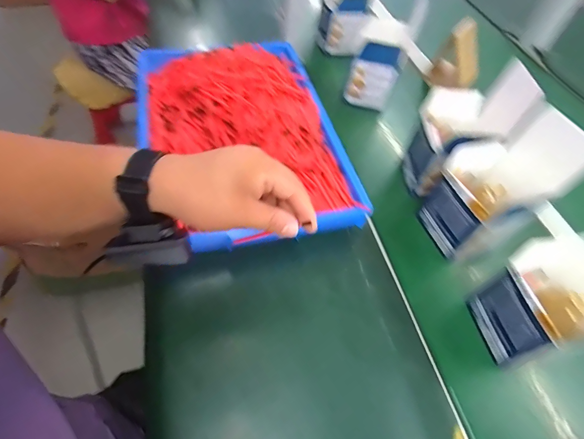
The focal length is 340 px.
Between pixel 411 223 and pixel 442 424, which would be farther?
pixel 411 223

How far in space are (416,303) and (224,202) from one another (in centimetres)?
36.3

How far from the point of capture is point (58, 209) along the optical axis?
29.6cm

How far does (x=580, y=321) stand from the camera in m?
0.349

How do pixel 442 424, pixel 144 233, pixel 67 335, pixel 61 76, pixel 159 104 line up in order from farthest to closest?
pixel 61 76 → pixel 67 335 → pixel 159 104 → pixel 442 424 → pixel 144 233

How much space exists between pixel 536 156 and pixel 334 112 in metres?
0.383

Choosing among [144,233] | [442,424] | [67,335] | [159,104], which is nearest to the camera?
[144,233]

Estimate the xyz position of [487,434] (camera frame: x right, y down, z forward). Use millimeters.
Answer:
(219, 241, 406)

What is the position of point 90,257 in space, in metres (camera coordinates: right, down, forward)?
(-0.562, 0.105, 0.934)

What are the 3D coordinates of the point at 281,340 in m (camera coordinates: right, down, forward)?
(-0.013, 0.147, 0.422)

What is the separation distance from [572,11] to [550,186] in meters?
0.620

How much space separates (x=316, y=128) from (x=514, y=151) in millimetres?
262

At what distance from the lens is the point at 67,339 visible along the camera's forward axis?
0.851m

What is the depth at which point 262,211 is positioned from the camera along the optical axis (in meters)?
0.294

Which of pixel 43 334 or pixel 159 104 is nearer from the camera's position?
pixel 159 104

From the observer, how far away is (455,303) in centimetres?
46.6

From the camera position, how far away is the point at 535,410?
392 millimetres

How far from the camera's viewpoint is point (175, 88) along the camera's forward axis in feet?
1.781

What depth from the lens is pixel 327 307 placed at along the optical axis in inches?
17.18

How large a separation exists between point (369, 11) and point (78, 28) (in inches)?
50.11

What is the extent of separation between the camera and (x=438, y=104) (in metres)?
0.506

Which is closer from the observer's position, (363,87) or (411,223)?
(411,223)

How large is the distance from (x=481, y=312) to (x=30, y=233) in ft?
1.575
